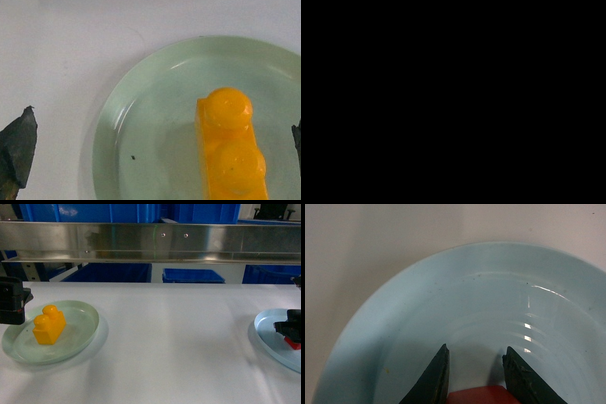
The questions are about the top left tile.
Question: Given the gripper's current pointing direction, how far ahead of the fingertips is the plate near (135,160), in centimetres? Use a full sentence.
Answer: Counting only the direction the gripper points, the plate near (135,160) is ahead of the jaw tips by 7.7 centimetres.

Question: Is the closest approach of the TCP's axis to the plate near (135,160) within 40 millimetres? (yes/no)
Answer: No

